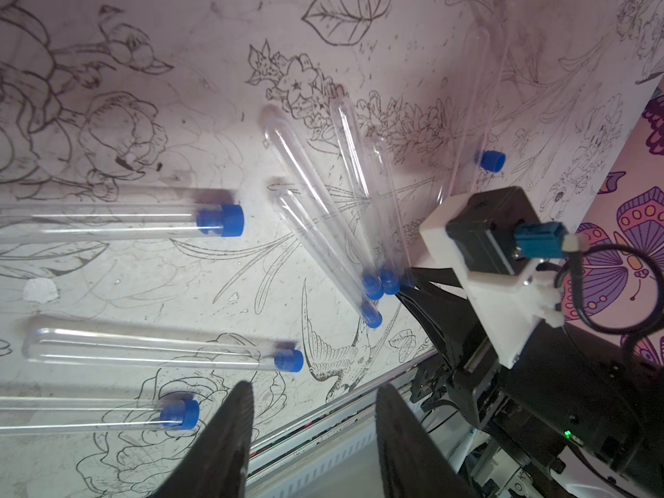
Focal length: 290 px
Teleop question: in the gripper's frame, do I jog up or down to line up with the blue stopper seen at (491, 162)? up
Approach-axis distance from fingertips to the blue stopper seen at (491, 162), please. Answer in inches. approx. 7.0in
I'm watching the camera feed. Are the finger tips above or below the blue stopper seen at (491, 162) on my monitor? below
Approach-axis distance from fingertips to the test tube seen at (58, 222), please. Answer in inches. approx. 1.7in
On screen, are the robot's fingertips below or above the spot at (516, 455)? above
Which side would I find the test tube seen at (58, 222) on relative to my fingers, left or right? left
